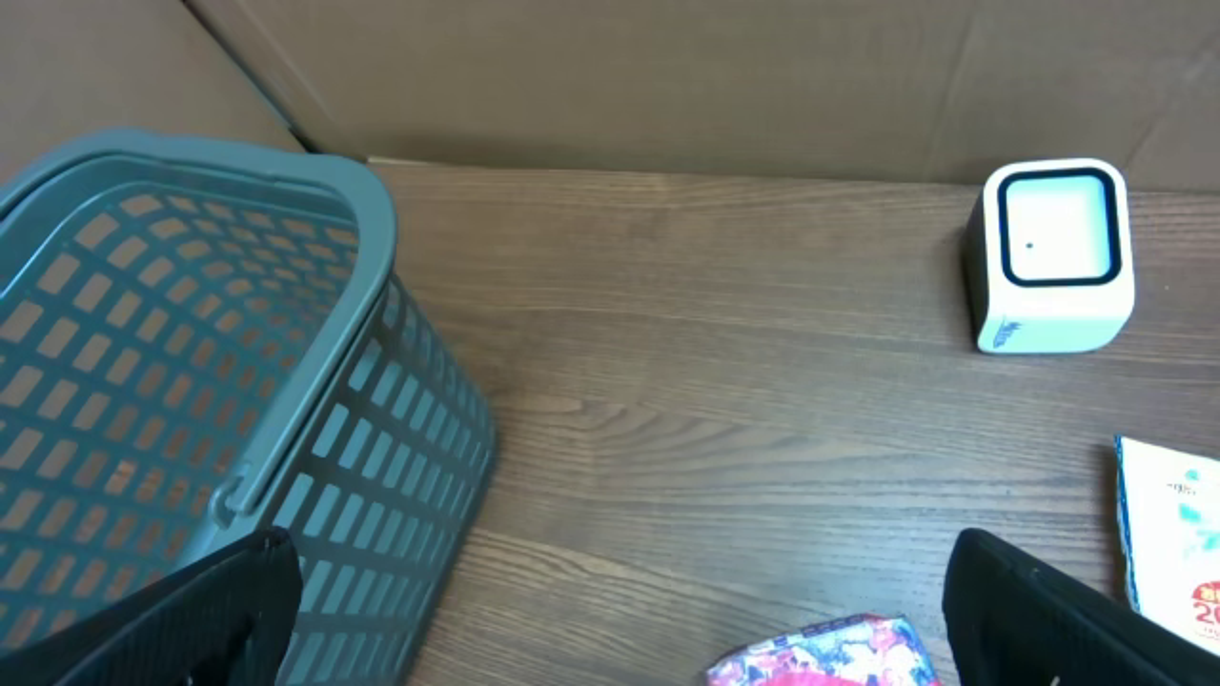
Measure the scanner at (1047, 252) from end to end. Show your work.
Physical size ≈ 14.1 cm
Edge pixels: (1040, 160), (1055, 352)
Size in pixels = √((1055 − 1040)² + (352 − 160)²) = 193 px
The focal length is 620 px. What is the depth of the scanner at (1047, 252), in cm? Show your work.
Depth = focal length × physical size / size in pixels = 620 × 14.1 / 193 = 45.3 cm
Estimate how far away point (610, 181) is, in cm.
64.5
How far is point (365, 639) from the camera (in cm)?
37.8
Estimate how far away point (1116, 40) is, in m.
0.42
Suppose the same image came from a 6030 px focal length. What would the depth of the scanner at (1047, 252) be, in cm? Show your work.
Depth = focal length × physical size / size in pixels = 6030 × 14.1 / 193 = 440.5 cm
